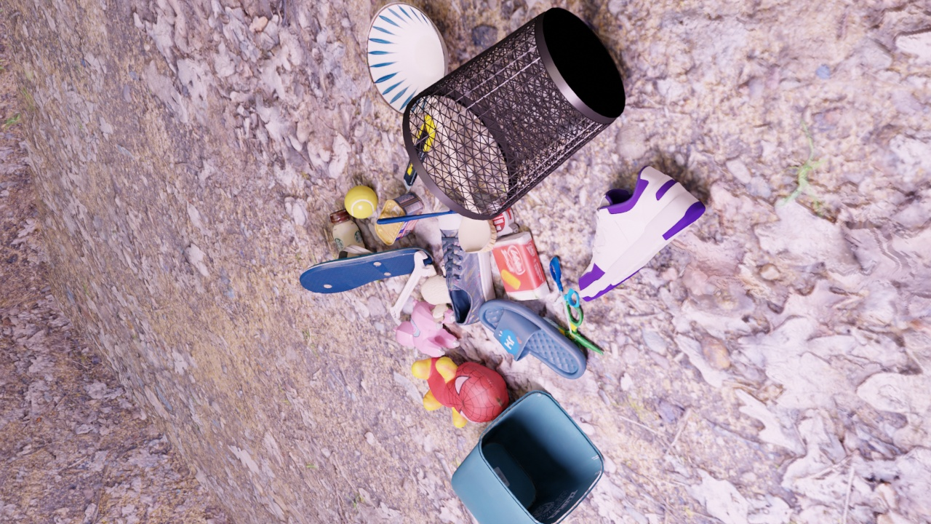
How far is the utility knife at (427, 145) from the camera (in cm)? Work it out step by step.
Edge pixels: (432, 117), (406, 186)
Real span parallel to the image plane: about 13.3 cm
Apparent span = sqrt((432 - 406)^2 + (186 - 117)^2) = 74 px
Focal length: about 670 px
Depth = focal length * real span / apparent span = 670 * 13.3 / 74 = 120.4 cm
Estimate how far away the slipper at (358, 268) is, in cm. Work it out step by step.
Edge pixels: (299, 281), (432, 258)
Real span parallel to the image plane: about 26.9 cm
Apparent span = sqrt((432 - 299)^2 + (281 - 258)^2) = 135 px
Depth = focal length * real span / apparent span = 670 * 26.9 / 135 = 133.5 cm
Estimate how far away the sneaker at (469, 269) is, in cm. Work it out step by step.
Edge pixels: (457, 214), (470, 324)
Real span parallel to the image plane: about 19.9 cm
Apparent span = sqrt((470 - 457)^2 + (324 - 214)^2) = 111 px
Depth = focal length * real span / apparent span = 670 * 19.9 / 111 = 120.1 cm
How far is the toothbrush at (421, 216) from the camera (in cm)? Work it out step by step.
Edge pixels: (376, 222), (455, 211)
Real span parallel to the image plane: about 14.2 cm
Apparent span = sqrt((455 - 376)^2 + (222 - 211)^2) = 80 px
Depth = focal length * real span / apparent span = 670 * 14.2 / 80 = 118.9 cm
